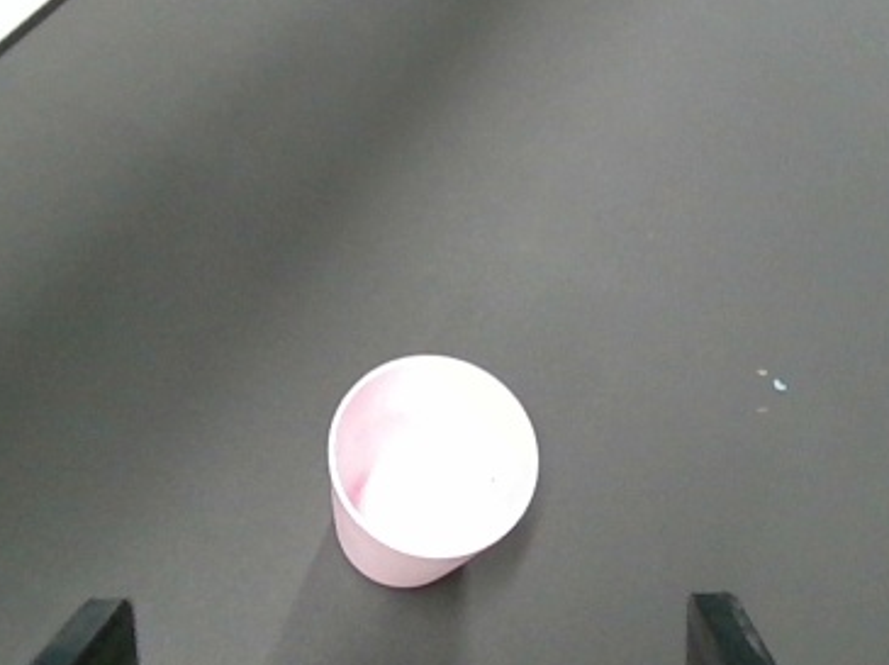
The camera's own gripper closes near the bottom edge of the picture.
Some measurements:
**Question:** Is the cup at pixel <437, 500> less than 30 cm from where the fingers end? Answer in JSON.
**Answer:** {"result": true}

